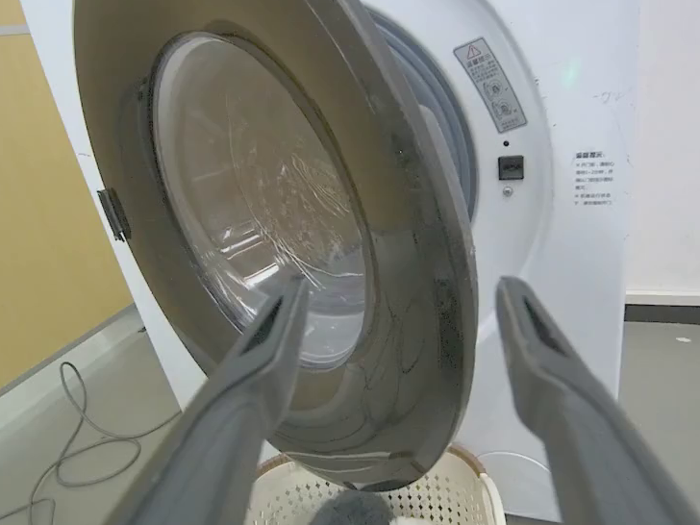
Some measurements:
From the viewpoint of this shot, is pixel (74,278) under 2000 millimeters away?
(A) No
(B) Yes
B
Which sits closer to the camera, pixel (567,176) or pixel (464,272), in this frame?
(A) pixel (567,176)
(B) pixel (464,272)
B
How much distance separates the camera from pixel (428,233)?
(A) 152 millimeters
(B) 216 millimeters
B
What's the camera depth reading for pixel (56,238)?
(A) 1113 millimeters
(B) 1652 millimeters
A
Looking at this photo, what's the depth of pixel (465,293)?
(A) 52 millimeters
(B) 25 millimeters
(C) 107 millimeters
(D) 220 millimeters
D
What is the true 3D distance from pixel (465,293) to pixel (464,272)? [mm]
11 millimeters.
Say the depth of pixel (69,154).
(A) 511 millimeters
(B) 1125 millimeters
B
